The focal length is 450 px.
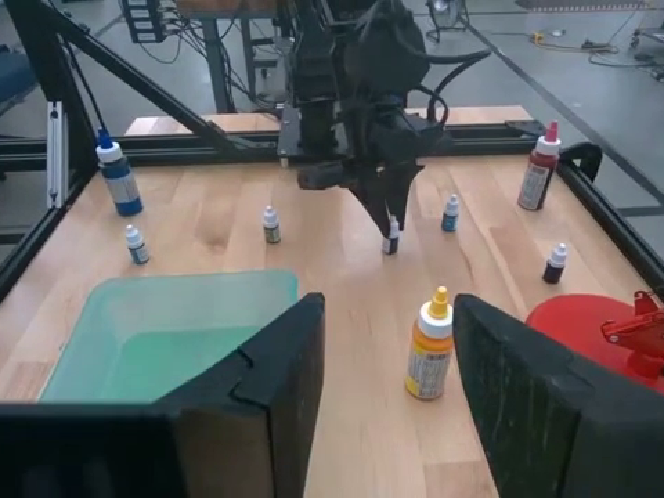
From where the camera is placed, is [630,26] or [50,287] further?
[630,26]

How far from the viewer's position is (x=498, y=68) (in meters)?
3.838

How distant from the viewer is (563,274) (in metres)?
0.508

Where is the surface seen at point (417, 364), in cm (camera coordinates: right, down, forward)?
(6.9, 9.4, 36.3)

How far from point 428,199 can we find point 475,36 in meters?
4.596

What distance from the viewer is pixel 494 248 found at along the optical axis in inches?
21.58

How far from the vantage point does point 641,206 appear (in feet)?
7.290

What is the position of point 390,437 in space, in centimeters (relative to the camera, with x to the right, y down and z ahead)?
(4.8, 15.4, 36.5)

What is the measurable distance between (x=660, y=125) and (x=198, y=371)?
357.2cm

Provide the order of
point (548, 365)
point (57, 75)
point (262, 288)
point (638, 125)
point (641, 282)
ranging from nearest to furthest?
point (548, 365), point (262, 288), point (641, 282), point (57, 75), point (638, 125)

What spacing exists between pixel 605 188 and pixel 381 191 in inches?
92.52

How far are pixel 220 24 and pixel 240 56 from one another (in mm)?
674

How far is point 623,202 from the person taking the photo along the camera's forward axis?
2245mm

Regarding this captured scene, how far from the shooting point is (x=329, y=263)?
532mm

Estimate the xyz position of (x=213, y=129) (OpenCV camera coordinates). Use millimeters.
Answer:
(-179, -182, 688)

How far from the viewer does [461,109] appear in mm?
871

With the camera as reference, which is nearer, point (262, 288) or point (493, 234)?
point (262, 288)

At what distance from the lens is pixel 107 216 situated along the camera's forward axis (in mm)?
621

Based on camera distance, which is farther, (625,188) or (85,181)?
(625,188)

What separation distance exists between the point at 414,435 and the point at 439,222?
303mm

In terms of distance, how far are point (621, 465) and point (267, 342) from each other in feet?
0.177

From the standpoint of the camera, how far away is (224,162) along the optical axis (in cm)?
72.2

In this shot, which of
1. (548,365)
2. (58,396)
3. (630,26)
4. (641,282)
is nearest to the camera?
(548,365)
